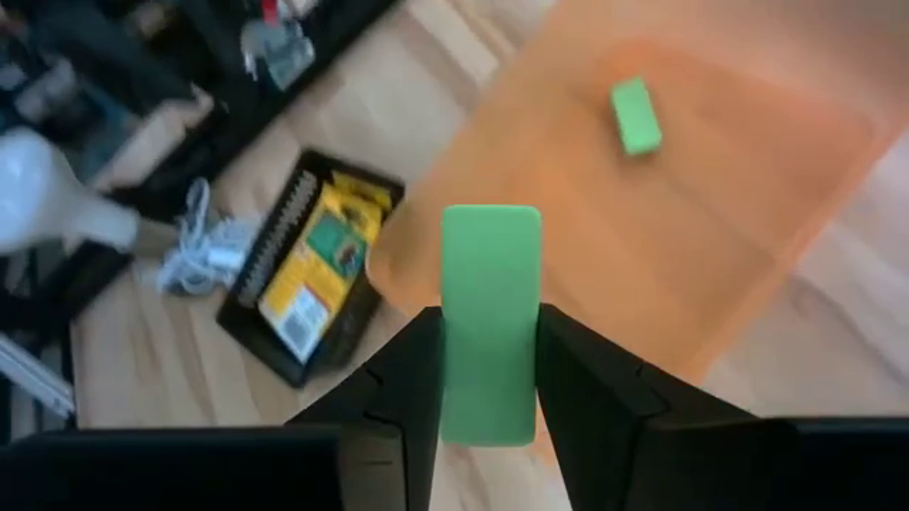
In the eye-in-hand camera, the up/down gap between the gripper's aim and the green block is 0.3 inches up.
